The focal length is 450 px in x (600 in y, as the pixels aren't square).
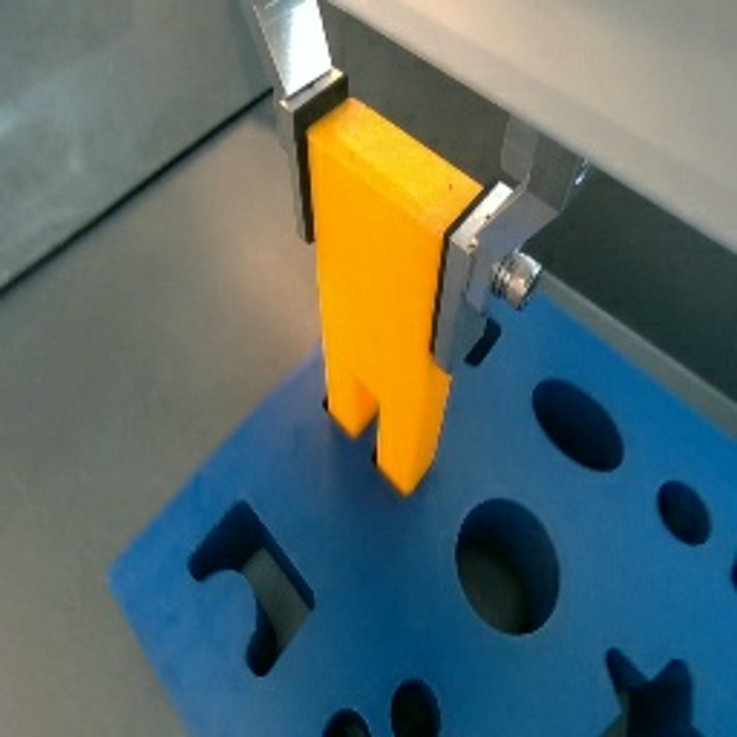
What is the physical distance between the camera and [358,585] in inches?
7.04

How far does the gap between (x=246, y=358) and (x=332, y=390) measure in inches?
4.43

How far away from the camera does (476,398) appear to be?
0.217 meters

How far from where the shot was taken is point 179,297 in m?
0.316

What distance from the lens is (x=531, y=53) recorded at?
0.235 ft

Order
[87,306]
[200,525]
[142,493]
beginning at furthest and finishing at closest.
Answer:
[87,306] > [142,493] > [200,525]

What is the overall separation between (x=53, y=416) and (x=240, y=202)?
0.174 meters

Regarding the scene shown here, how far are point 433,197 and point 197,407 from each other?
207 millimetres

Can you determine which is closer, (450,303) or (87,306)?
(450,303)

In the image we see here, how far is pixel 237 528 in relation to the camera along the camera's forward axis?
0.206m

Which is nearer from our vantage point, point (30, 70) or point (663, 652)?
point (663, 652)

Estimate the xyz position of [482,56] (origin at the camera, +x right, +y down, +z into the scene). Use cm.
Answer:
(2.1, -4.1, 7.7)

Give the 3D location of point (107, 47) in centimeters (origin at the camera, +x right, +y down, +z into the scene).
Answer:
(-20.3, -19.4, 35.8)

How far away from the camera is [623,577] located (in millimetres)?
180

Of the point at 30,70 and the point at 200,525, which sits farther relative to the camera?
the point at 30,70

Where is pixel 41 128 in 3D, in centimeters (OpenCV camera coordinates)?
(-23.9, -13.6, 33.4)

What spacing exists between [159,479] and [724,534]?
27.7 centimetres

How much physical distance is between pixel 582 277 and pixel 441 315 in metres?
0.232

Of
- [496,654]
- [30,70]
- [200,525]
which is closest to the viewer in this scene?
[496,654]

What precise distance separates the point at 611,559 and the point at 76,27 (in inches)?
17.66

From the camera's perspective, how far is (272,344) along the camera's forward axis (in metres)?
0.297

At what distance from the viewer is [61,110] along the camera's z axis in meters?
0.341

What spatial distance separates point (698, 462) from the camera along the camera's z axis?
0.203m
